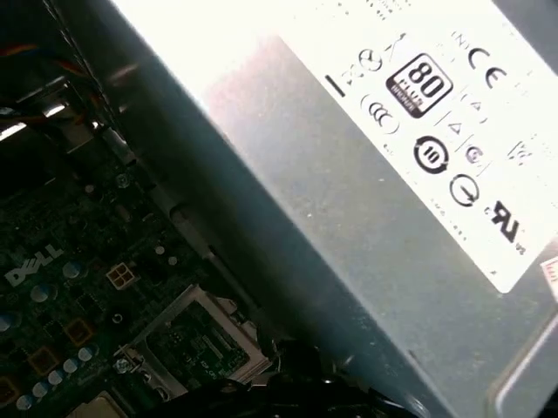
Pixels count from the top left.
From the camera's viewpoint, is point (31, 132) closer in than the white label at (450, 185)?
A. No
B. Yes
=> A. No
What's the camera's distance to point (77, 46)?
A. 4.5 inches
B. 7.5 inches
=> A. 4.5 inches
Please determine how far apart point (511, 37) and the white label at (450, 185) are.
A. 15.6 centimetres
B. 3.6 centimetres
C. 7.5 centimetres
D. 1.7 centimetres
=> B. 3.6 centimetres
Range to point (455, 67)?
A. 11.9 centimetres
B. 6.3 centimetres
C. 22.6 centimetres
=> B. 6.3 centimetres
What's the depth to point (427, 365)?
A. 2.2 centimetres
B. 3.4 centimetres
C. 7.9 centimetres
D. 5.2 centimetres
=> D. 5.2 centimetres
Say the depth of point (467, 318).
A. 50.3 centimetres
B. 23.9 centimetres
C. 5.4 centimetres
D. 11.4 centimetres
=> C. 5.4 centimetres
